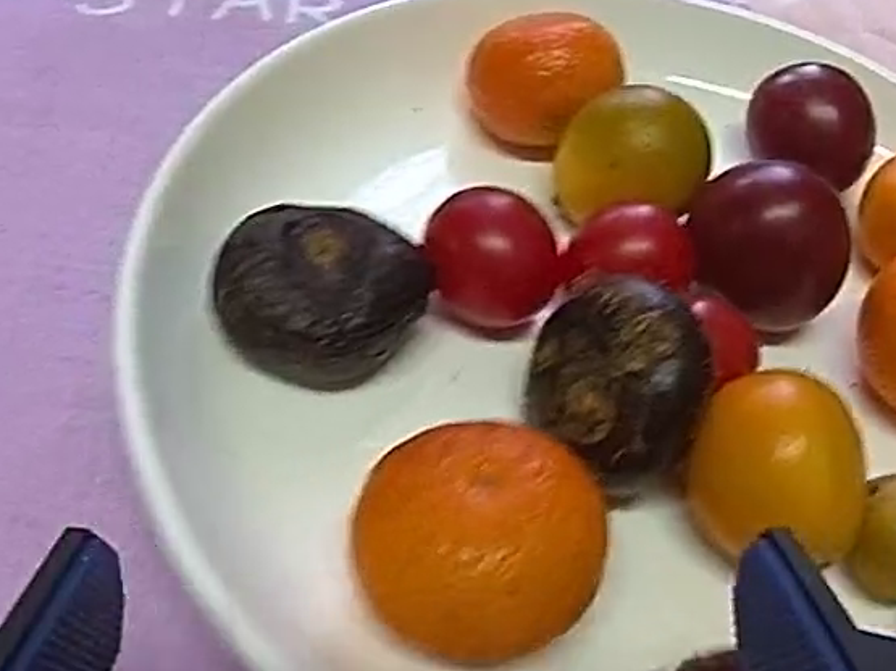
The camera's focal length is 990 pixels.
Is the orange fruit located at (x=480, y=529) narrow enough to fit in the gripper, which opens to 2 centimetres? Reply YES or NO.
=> NO
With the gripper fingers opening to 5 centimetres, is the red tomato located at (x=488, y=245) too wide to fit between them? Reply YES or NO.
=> NO
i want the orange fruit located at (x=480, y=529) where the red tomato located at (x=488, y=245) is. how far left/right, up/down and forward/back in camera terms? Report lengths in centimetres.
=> 0.5 to the right; 4.9 up; 5.8 forward
